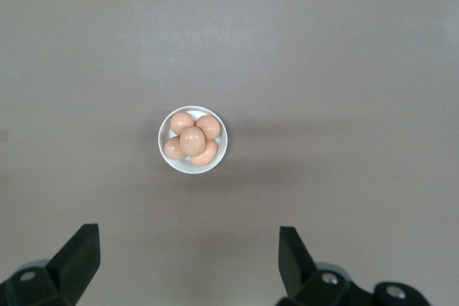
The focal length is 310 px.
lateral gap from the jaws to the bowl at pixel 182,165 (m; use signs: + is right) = -0.037
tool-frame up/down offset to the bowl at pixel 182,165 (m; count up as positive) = -0.061
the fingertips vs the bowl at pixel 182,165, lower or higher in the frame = lower
